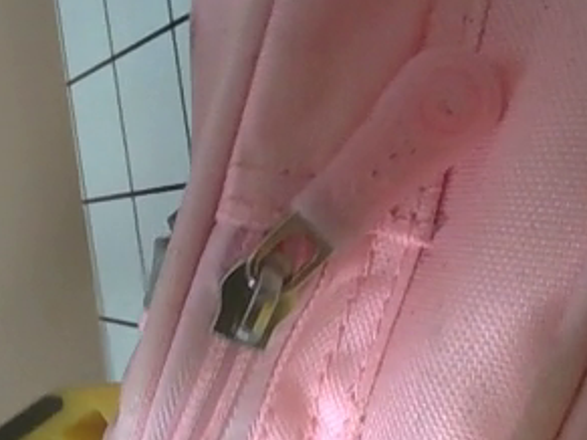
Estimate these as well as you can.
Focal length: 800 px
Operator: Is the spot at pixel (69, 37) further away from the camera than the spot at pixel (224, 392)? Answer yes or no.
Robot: Yes
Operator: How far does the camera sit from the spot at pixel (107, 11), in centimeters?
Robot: 57.1
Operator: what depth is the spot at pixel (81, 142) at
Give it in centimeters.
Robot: 65.1
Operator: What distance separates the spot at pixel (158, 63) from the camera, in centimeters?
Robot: 51.6
